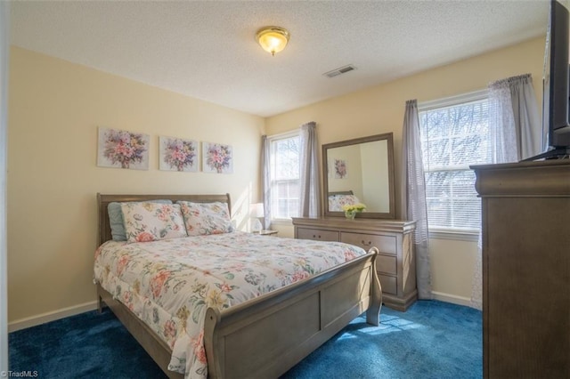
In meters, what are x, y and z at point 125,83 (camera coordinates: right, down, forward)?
(-1.89, -1.26, 3.21)

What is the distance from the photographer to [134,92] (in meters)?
3.28

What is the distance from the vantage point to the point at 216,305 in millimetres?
1309

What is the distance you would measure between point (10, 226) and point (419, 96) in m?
4.38

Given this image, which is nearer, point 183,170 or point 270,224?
point 183,170

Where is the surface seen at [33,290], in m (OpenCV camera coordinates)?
(-2.38, 0.96, 2.57)

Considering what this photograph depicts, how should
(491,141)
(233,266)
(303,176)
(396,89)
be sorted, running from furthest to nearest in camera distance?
(303,176) → (396,89) → (491,141) → (233,266)

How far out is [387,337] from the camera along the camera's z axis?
88.2 inches

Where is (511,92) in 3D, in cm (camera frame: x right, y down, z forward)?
(213, -91, 255)

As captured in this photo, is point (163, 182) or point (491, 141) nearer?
point (491, 141)

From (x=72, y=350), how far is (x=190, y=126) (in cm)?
275

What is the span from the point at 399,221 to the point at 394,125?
124 centimetres

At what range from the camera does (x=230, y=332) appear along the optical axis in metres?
1.30

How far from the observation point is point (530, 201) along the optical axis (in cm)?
79

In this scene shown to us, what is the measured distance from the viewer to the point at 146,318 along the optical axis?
1680 mm

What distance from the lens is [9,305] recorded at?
99.0 inches

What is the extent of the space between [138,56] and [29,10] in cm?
82

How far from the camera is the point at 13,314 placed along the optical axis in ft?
8.09

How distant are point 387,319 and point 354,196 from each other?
1566mm

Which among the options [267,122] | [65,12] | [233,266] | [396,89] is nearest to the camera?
[233,266]

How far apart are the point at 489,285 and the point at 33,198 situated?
3.49 meters

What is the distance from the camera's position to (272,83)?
341 cm

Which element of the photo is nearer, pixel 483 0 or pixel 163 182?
pixel 483 0
